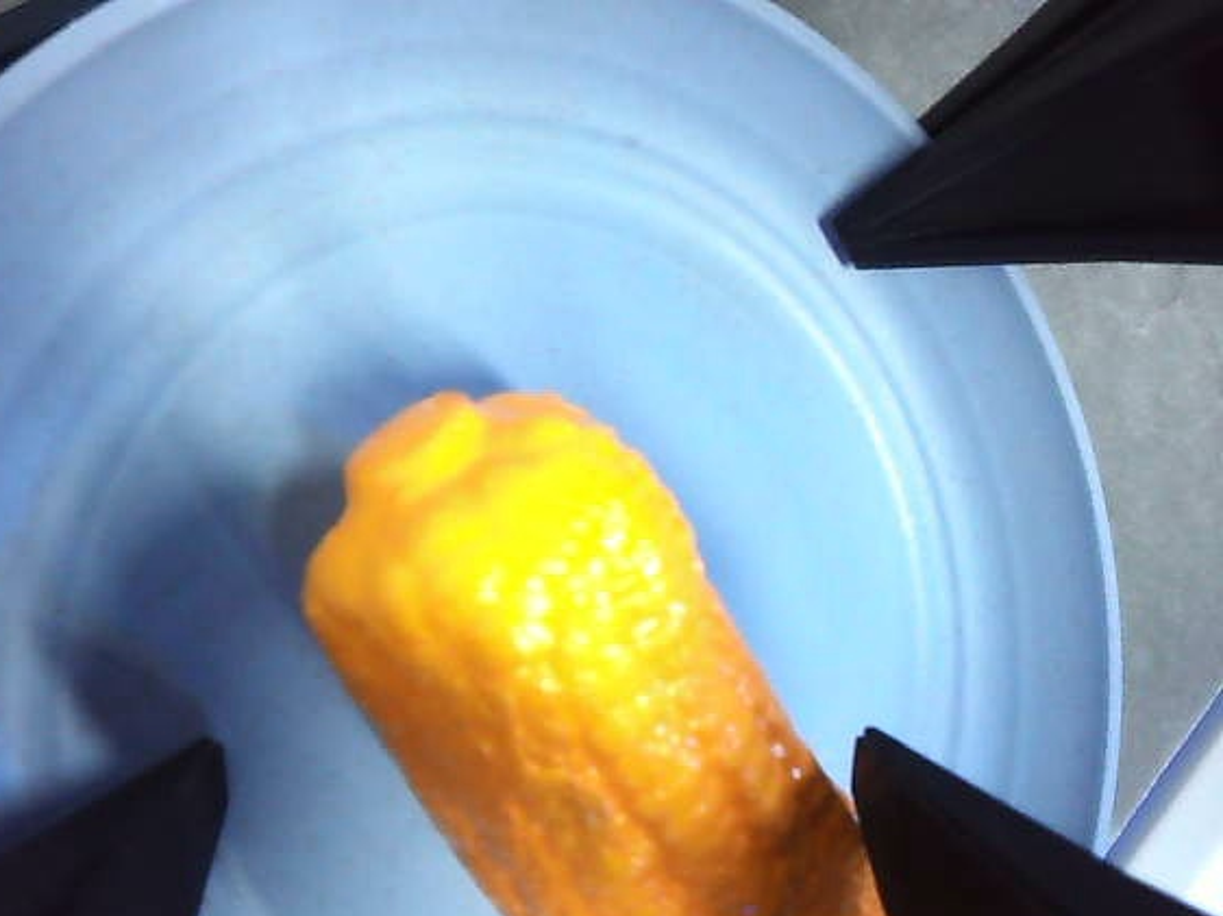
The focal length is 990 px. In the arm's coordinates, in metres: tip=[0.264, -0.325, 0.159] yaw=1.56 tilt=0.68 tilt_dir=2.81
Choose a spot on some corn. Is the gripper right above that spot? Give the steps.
Corn: at (571, 697)
Where the gripper would land: (551, 761)
Offset right in the image ~ -0.002 m
Offset up in the image ~ 0.006 m
Image right, in the arm's axes = (cos(yaw), sin(yaw)) = (cos(1.56), sin(1.56)) = (0.011, 1.000)
Image up, in the arm's axes = (-sin(yaw), cos(yaw)) = (-1.000, 0.011)
Move = offset right * image right + offset up * image up = -0.002 * (0.011, 1.000) + 0.006 * (-1.000, 0.011) = (-0.006, -0.002) m
Target = tip + move = (0.264, -0.325) + (-0.006, -0.002) = (0.258, -0.327) m
Length of the move = sqrt((-0.006)**2 + (-0.002)**2) = 0.006 m
Lined up (within 0.02 m)? 0.006 < 0.02, so yes
